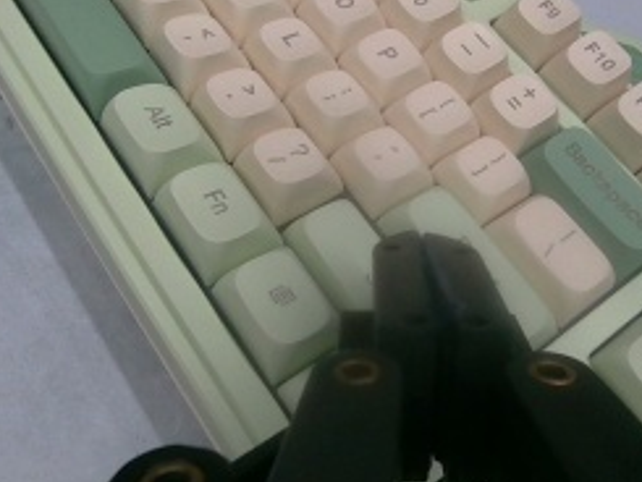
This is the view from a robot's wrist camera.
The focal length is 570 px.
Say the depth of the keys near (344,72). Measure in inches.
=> That's 5.2 in.
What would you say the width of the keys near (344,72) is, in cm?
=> It measures about 1.5 cm.
